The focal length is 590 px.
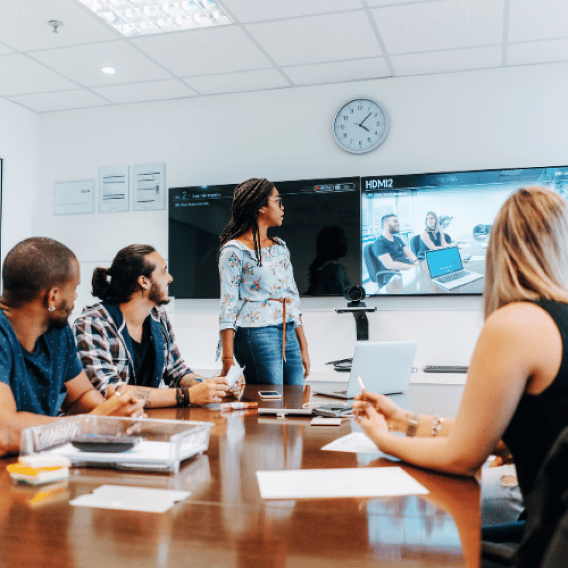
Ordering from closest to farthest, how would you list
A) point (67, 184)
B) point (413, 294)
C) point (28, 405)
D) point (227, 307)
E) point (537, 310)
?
point (537, 310)
point (28, 405)
point (227, 307)
point (413, 294)
point (67, 184)

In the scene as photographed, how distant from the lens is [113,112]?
4492mm

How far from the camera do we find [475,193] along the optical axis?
3748 millimetres

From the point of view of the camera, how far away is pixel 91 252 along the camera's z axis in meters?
4.51

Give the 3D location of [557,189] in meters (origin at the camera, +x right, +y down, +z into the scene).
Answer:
(1.66, -0.57, 3.56)

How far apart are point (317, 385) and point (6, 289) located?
2.49 metres

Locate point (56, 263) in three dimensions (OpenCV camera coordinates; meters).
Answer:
(-0.58, -0.05, 1.50)

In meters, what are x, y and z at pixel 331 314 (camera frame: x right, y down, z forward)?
(0.32, 0.20, 3.96)

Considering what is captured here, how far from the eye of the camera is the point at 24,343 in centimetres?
153

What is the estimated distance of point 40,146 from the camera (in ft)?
15.3

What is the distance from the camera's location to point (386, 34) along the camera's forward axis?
3.36 meters

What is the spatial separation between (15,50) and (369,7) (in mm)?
2151

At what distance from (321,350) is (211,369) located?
31.6 inches

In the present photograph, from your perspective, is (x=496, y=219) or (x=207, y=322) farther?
(x=207, y=322)

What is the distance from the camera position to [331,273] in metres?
3.95

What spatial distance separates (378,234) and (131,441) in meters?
3.00

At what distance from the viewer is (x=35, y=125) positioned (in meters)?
4.66

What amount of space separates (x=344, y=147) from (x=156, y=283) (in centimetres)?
222

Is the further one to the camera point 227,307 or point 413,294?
point 413,294

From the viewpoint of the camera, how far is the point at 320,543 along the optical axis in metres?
0.76

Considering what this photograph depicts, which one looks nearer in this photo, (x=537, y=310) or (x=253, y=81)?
(x=537, y=310)

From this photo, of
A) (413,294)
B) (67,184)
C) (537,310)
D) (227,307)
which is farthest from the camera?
(67,184)

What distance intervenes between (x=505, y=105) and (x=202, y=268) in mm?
2301
